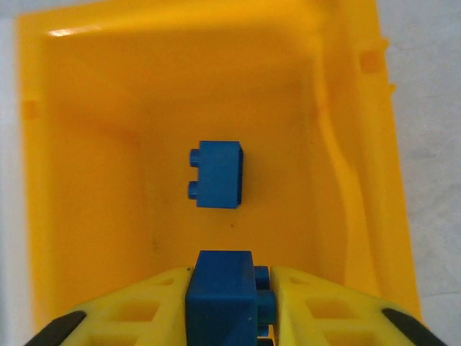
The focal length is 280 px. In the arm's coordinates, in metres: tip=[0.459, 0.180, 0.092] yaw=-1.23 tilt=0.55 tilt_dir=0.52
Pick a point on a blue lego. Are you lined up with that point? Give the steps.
Blue lego: at (222, 289)
Going straight down, the gripper lands at: (231, 280)
Offset right in the picture ≈ -0.001 m
Offset up in the picture ≈ 0.003 m
Picture right, in the arm's axes = (cos(yaw), sin(yaw)) = (cos(-1.23), sin(-1.23)) = (0.334, -0.942)
Picture up, in the arm's axes = (-sin(yaw), cos(yaw)) = (0.942, 0.334)
Move = offset right * picture right + offset up * picture up = -0.001 * (0.334, -0.942) + 0.003 * (0.942, 0.334) = (0.002, 0.002) m
Target = tip + move = (0.459, 0.180) + (0.002, 0.002) = (0.461, 0.182) m
Distance to move = sqrt(0.002^2 + 0.002^2) = 0.003 m
Lined up (within 0.02 m)? 0.003 < 0.02, so yes
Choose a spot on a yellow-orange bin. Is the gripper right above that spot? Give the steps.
Yellow-orange bin: at (94, 181)
Going straight down, the gripper lands at: (231, 280)
Offset right in the picture ≈ -0.060 m
Offset up in the picture ≈ 0.035 m
Picture right, in the arm's axes = (cos(yaw), sin(yaw)) = (cos(-1.23), sin(-1.23)) = (0.334, -0.942)
Picture up, in the arm's axes = (-sin(yaw), cos(yaw)) = (0.942, 0.334)
Move = offset right * picture right + offset up * picture up = -0.060 * (0.334, -0.942) + 0.035 * (0.942, 0.334) = (0.013, 0.068) m
Target = tip + move = (0.459, 0.180) + (0.013, 0.068) = (0.472, 0.248) m
Distance to move = sqrt(0.013^2 + 0.068^2) = 0.069 m
Lined up (within 0.02 m)? 0.069 >= 0.02, so no
